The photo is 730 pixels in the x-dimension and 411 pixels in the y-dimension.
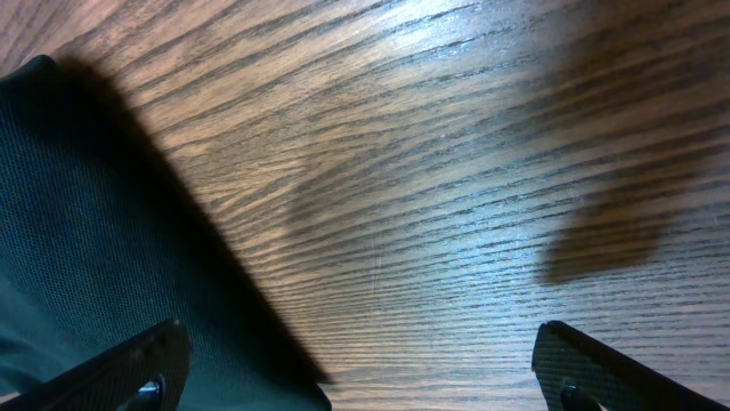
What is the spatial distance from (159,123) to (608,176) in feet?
0.451

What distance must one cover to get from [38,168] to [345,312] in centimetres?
11.6

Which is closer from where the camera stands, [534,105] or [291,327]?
[534,105]

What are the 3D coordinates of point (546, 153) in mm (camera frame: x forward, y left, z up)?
(87, -44, 12)

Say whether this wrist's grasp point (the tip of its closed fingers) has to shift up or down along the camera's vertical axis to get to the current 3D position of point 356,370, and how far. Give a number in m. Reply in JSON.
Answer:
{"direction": "down", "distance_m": 0.038}

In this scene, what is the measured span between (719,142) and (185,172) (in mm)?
151

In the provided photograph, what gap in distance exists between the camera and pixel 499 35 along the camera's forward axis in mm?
79

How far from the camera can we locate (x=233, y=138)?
0.120 m

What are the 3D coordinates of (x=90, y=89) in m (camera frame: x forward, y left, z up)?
(0.133, 0.098, 0.041)

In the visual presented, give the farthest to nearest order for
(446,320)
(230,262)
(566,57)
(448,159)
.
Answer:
(230,262)
(446,320)
(448,159)
(566,57)

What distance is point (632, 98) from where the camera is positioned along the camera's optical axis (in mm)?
76

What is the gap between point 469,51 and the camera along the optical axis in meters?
0.082

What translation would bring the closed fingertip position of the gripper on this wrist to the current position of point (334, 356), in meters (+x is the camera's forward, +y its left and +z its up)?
(0.067, 0.012, -0.032)

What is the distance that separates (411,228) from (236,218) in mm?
68

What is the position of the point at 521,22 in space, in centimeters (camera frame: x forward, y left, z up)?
(7.6, -3.3, 3.8)

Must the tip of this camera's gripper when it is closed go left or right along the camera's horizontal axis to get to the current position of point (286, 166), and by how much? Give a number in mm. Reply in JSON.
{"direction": "left", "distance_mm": 24}

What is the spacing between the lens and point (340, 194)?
116 millimetres

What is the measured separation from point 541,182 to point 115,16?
0.133 meters

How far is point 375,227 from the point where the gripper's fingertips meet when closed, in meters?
0.036

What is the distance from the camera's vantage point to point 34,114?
0.119 m

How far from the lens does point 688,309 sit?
0.308 ft

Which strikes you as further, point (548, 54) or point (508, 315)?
point (508, 315)

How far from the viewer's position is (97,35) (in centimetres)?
11.9

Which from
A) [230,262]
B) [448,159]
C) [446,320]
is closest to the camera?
[448,159]

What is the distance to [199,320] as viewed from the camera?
0.148 m

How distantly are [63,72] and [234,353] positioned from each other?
12.5 cm
